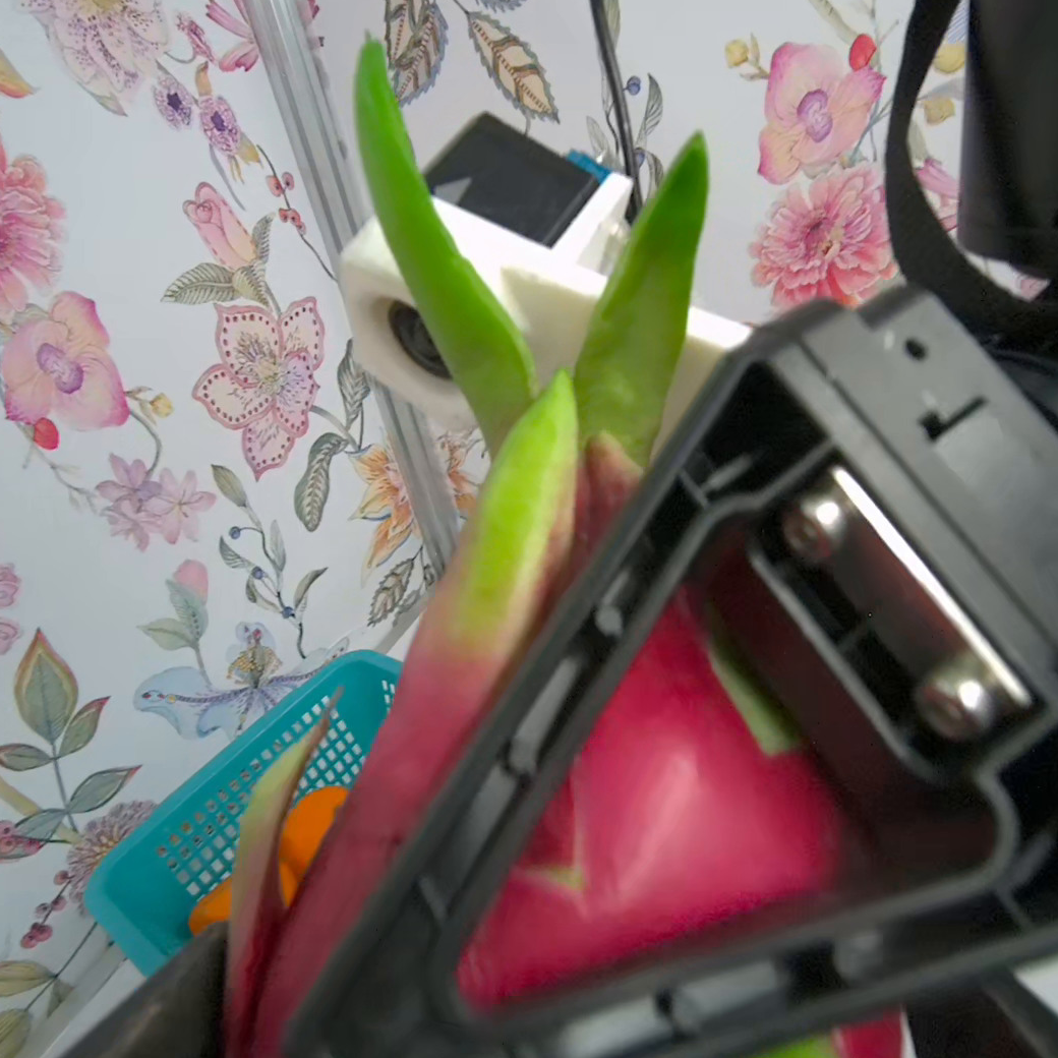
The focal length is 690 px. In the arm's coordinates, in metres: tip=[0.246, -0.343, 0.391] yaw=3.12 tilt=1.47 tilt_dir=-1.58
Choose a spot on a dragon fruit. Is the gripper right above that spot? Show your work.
Dragon fruit: at (695, 824)
Spot straight below the gripper: (574, 967)
Error right in the picture: about 0.019 m
Error up in the picture: about -0.005 m, after correcting for the viewing angle (in raw pixels, the point is above the landing spot)
Picture right, in the arm's axes = (cos(yaw), sin(yaw)) = (cos(3.12), sin(3.12)) = (-1.000, 0.022)
Picture up, in the arm's axes = (-sin(yaw), cos(yaw)) = (-0.022, -1.000)
Move = error right * picture right + error up * picture up = 0.019 * (-1.000, 0.022) + (-0.005) * (-0.022, -1.000) = (-0.019, 0.005) m
New position = tip + move = (0.246, -0.343) + (-0.019, 0.005) = (0.227, -0.338) m
Distance to move = sqrt((-0.019)^2 + 0.005^2) = 0.01965 m
Lined up (within 0.02 m)? 0.01965 < 0.02, so yes
